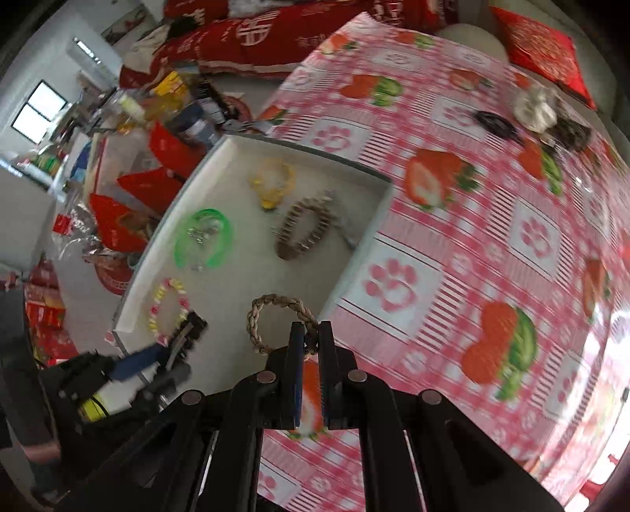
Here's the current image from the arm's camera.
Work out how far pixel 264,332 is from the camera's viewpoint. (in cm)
20.7 cm
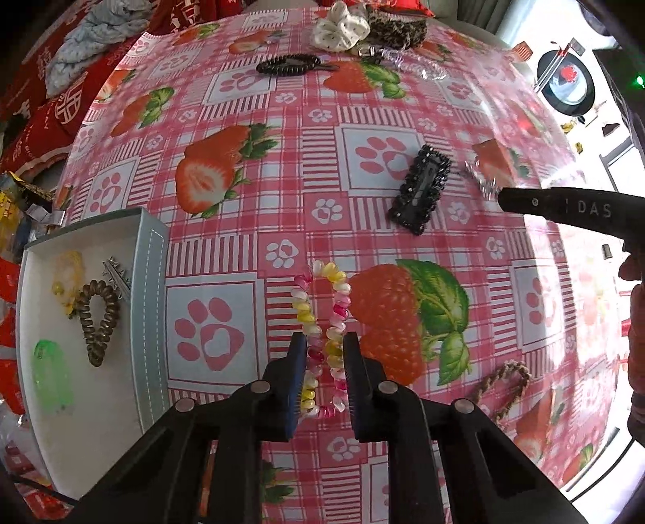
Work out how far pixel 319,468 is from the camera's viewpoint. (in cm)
12.0 cm
